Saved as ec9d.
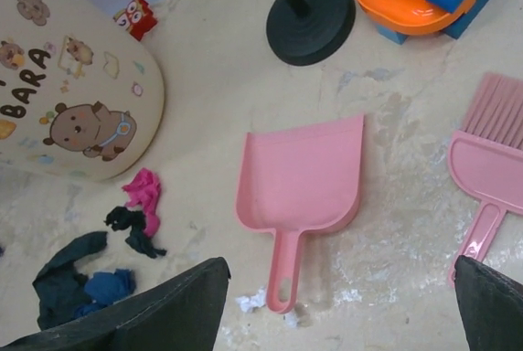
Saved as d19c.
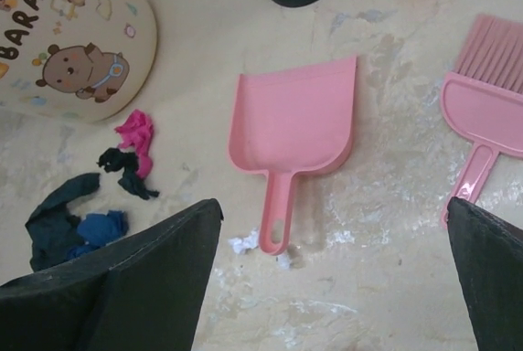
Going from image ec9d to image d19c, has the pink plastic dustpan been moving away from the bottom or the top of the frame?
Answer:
The bottom.
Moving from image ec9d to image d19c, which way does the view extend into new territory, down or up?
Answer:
Down.
